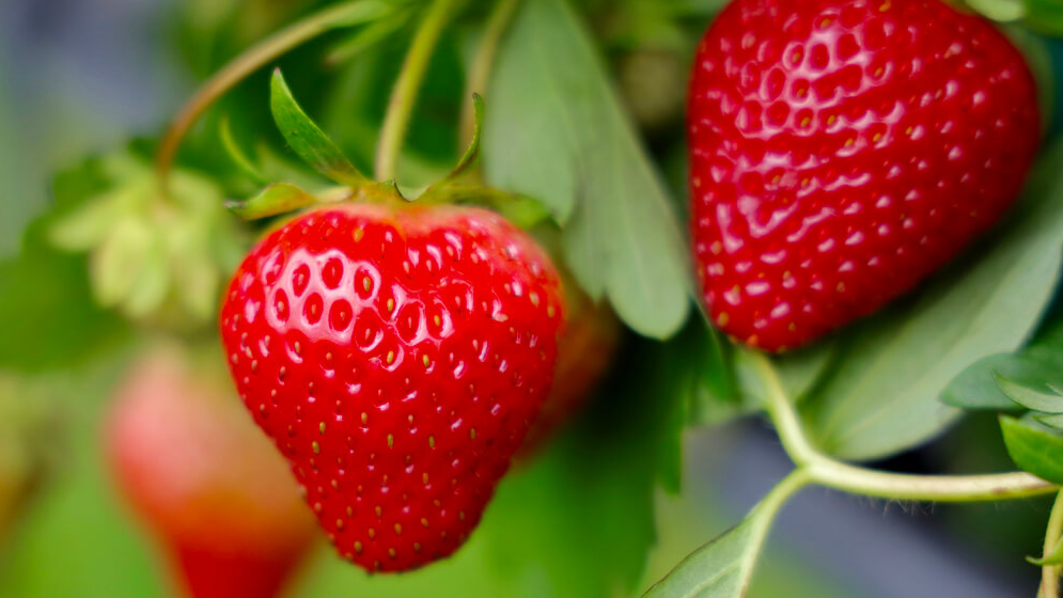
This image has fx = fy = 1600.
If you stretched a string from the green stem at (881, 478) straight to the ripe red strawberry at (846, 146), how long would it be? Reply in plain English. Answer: The 3D distance between the green stem at (881, 478) and the ripe red strawberry at (846, 146) comes to 3.3 centimeters.
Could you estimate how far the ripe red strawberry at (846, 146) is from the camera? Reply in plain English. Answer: The scene depth at the ripe red strawberry at (846, 146) is 15.6 centimeters.
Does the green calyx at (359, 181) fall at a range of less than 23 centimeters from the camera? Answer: Yes
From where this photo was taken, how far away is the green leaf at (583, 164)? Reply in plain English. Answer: The camera is separated from the green leaf at (583, 164) by 16.6 centimeters.
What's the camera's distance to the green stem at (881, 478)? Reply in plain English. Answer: The picture puts the green stem at (881, 478) at a depth of 15.0 centimeters.
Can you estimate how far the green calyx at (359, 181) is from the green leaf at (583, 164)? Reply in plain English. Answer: In the real scene, the green leaf at (583, 164) and the green calyx at (359, 181) are separated by 2.5 centimeters, point to point.
